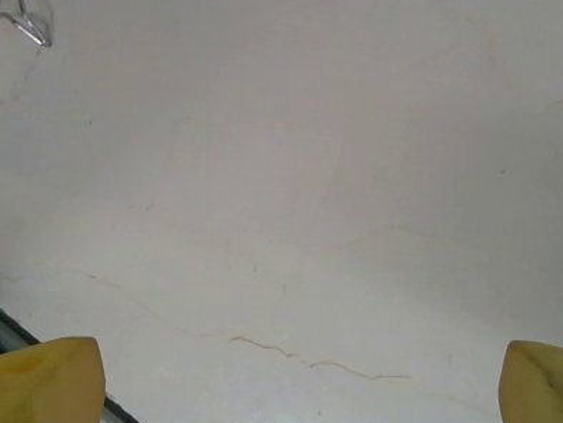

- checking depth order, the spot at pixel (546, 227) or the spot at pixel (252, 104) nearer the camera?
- the spot at pixel (546, 227)
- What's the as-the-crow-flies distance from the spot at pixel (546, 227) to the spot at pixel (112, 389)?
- approx. 24.9 cm
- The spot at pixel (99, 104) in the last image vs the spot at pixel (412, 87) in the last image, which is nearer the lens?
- the spot at pixel (412, 87) in the last image
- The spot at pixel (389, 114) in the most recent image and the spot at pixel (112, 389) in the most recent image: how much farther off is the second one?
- approx. 5.7 cm
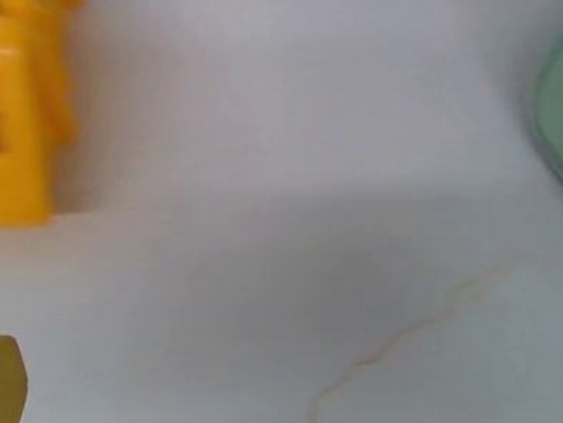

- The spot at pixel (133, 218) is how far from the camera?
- approx. 24.1 cm
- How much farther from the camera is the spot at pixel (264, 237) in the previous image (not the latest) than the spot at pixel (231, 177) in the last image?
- 4.7 cm
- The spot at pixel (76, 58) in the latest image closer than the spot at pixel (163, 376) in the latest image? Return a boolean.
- false
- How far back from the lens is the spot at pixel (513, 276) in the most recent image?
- approx. 23.5 cm
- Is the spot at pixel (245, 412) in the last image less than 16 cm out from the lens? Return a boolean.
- false
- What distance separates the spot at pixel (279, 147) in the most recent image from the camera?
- approx. 26.0 cm
